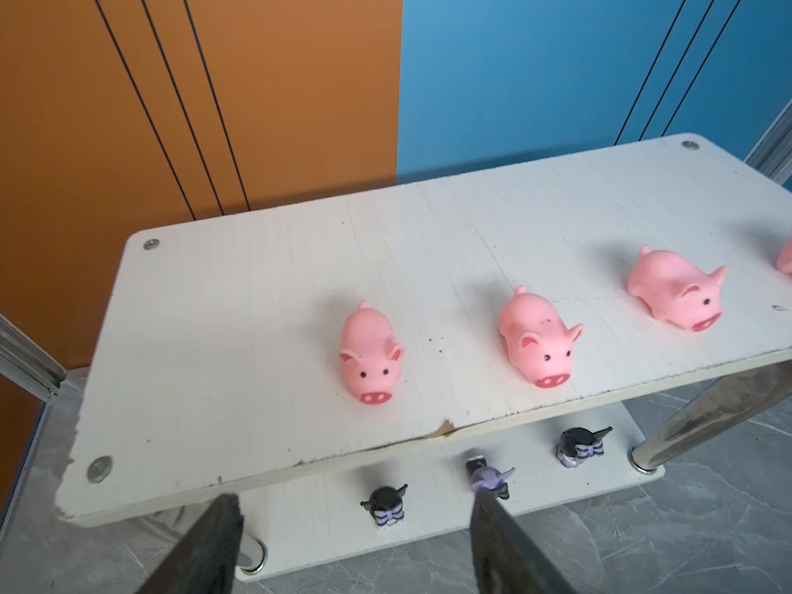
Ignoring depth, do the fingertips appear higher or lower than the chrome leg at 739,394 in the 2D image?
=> Lower.
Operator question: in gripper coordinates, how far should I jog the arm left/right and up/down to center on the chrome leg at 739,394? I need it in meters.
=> 0.323m to the right / 0.114m down.
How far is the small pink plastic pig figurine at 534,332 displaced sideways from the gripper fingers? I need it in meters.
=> 0.093m to the right.
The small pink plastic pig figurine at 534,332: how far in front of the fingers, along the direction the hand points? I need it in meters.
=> 0.098m.
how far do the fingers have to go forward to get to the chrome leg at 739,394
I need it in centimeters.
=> 17.6cm.
